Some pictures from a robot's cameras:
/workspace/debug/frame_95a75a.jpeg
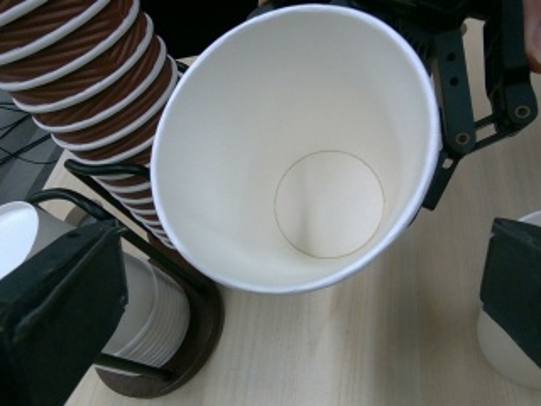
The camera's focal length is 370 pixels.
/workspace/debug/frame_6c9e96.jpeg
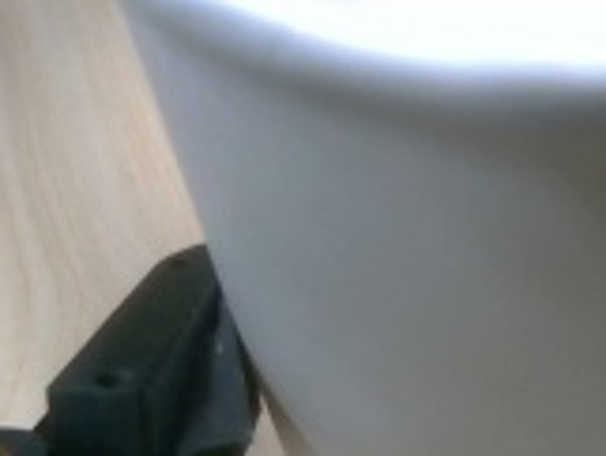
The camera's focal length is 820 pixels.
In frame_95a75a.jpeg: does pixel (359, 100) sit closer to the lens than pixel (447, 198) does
yes
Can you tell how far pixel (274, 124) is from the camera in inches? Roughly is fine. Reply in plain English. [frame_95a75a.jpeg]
Around 6 inches.
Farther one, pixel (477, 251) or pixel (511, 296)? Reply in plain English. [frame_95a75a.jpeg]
Pixel (477, 251) is further away.
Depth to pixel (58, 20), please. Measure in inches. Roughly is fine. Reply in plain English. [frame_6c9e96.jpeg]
Maybe 9 inches.
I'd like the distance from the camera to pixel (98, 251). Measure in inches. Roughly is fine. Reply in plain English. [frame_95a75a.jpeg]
Roughly 3 inches from the viewpoint.
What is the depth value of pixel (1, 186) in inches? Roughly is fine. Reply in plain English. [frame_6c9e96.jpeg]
It's roughly 7 inches from the lens.
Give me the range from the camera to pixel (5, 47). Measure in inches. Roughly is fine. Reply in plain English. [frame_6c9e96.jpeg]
I'd say 9 inches.
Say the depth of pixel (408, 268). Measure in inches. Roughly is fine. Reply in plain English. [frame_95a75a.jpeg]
About 10 inches from the camera.
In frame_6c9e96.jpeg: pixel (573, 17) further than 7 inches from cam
no
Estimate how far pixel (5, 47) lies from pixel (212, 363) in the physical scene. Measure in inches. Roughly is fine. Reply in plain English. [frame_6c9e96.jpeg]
Looks like 7 inches.
